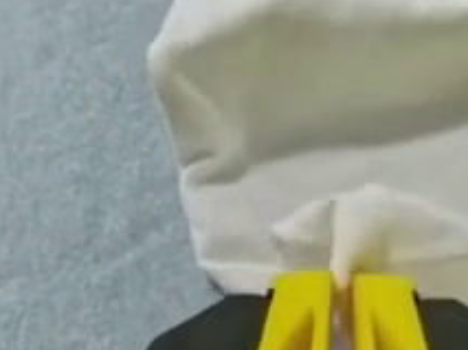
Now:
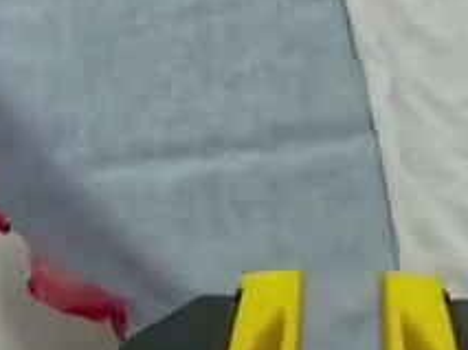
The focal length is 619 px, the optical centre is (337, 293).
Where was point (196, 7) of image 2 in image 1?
out of view
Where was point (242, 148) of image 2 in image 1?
out of view
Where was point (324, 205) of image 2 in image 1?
out of view
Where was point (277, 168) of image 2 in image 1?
out of view
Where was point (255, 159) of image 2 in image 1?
out of view
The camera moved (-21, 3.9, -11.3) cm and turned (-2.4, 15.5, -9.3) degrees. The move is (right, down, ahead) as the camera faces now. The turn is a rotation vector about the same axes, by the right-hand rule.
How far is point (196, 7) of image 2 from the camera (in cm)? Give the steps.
Match in image 1: out of view, so can't triangulate
Estimated depth ≈ 27.3 cm
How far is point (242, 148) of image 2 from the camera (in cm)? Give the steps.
Match in image 1: out of view, so can't triangulate
Estimated depth ≈ 27.2 cm
